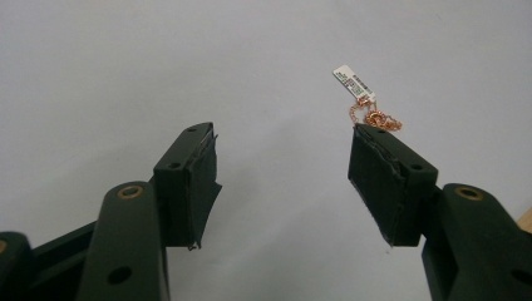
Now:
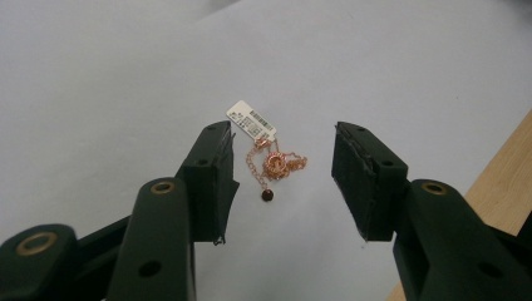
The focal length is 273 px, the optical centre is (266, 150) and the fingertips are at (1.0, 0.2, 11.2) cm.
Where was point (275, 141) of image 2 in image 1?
[374, 103]
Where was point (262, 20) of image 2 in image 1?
[364, 7]
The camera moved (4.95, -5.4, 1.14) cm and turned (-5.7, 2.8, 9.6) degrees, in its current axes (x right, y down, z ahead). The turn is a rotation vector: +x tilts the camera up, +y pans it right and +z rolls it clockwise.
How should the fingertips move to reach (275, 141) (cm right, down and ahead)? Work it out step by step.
Same point in image 1: (374, 103)
Lens distortion: small
With the camera's turn undone = (374, 103) rotated by (5.7, -2.8, -9.6) degrees = (350, 59)
Shift in y = 59 − 141 = -82 px
Pixels from centre = 59 − 150 = -91 px
Depth = (focal length × move down − pixels from centre × move ahead) / shift = (273 × (-5.4) − (-91) × 1.14) / (-82) = (-1474.2 − (-103.74)) / (-82) = -1370.46 / (-82) = 16.7 cm
Right of the camera = (x − centre x) × depth / focal length = (275 − 266) × 16.7 / 273 = 0.6 cm
Down from the camera = (y − centre y) × depth / focal length = (141 − 150) × 16.7 / 273 = -0.6 cm
Offset = (right, down, depth) − fingertips = (0.6, -0.6, 16.7) − (1.0, 0.2, 11.2) = (-0.4, -0.8, 5.5) cm
Between the fingers? no
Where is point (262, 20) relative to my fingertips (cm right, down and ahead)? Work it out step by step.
Same point in image 1: (364, 7)
Lens distortion: small
With the camera's turn undone = (364, 7) rotated by (5.7, -2.8, -9.6) degrees = (326, -41)
Shift in x = 326 − 262 = 64 px
Pixels from centre = 326 − 266 = 60 px
Depth = (focal length × move right − pixels from centre × move ahead) / shift = (273 × 4.95 − 60 × 1.14) / 64 = (1351.35 − 68.4) / 64 = 1282.95 / 64 = 20.0 cm
Right of the camera = (x − centre x) × depth / focal length = (262 − 266) × 20.0 / 273 = -0.3 cm
Down from the camera = (y − centre y) × depth / focal length = (20 − 150) × 20.0 / 273 = -9.5 cm
Offset = (right, down, depth) − fingertips = (-0.3, -9.5, 20.0) − (1.0, 0.2, 11.2) = (-1.3, -9.7, 8.8) cm
Between the fingers? no
